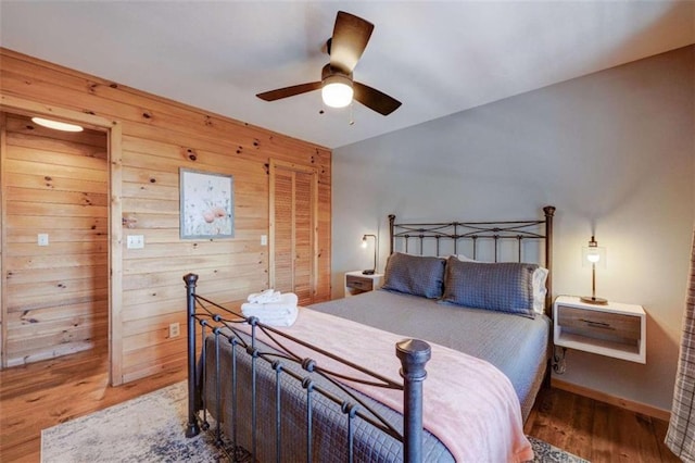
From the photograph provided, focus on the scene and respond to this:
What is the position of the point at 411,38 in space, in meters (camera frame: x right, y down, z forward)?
(0.40, -1.22, 1.87)

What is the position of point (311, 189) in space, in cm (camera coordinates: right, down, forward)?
(-51, -59, 416)

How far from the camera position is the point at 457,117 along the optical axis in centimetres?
301

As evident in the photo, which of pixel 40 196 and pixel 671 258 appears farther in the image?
pixel 40 196

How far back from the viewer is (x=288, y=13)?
1.67 meters

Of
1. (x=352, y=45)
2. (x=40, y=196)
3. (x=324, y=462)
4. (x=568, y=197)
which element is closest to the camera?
(x=324, y=462)

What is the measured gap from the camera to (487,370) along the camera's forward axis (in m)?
1.27

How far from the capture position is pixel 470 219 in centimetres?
295

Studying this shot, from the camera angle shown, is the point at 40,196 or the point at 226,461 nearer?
the point at 226,461

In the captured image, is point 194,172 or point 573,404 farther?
point 194,172

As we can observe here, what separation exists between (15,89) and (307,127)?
7.70 ft

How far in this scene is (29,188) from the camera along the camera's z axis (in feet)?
9.39

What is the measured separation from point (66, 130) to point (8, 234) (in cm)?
113

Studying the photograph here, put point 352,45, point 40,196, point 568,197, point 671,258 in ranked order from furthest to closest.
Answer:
point 40,196, point 568,197, point 671,258, point 352,45

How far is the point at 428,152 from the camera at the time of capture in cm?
327

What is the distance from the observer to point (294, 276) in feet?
12.9

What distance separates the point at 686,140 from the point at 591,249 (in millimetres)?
895

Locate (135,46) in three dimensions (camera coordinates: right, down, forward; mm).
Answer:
(-1424, -1242, 1975)

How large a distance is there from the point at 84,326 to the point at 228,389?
2.70m

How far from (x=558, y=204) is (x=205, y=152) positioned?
3321 mm

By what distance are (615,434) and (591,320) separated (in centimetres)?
70

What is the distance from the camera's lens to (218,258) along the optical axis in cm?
314

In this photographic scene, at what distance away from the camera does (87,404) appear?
2176 mm
